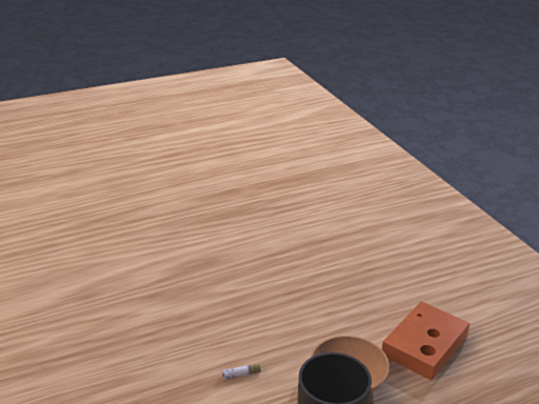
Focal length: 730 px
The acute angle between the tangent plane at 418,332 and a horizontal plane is 0°.
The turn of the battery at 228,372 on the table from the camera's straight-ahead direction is 74°.
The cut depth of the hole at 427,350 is 1.4 cm.
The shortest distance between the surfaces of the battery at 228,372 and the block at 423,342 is 15.0 cm.
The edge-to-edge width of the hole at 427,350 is 1.9 cm.
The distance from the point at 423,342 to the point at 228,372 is 23.6 cm.
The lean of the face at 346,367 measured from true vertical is 0°.
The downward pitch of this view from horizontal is 32°.
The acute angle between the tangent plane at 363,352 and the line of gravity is 41°.
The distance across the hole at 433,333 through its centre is 1.6 cm.
